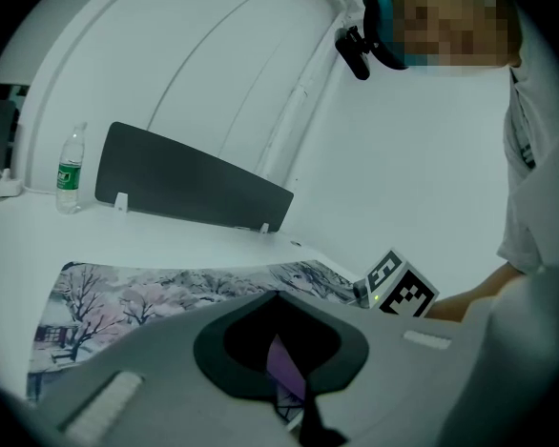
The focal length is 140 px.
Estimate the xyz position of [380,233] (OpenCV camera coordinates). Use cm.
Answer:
(51.4, 4.8, 65.1)

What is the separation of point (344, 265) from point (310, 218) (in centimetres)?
35.0

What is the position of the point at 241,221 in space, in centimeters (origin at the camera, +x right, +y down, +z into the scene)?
(-16.9, -0.9, 63.1)

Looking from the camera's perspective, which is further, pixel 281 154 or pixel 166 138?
pixel 281 154

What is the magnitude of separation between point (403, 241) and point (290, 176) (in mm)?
690

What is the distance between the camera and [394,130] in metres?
0.609

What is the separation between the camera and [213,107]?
0.457m

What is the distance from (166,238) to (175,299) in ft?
0.686

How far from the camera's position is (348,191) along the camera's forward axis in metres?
0.763

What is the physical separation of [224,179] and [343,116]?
0.887 m

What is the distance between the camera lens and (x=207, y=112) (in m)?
0.454

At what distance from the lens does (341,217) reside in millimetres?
783

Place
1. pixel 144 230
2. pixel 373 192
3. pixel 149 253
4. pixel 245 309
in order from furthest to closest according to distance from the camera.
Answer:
pixel 373 192, pixel 144 230, pixel 149 253, pixel 245 309

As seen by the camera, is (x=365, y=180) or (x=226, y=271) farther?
(x=365, y=180)

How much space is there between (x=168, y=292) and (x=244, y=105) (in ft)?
2.422

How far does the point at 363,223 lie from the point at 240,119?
0.793 m

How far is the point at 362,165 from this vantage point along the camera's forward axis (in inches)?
28.37

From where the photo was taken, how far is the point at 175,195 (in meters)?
0.412

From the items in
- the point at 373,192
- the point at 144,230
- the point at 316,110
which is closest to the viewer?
the point at 144,230

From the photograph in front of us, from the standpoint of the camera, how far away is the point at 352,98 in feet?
2.450

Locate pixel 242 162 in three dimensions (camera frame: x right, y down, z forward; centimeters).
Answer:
(-17.7, -29.7, 65.2)

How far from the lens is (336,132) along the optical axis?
81.3cm

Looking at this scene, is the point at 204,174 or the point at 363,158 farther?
the point at 363,158
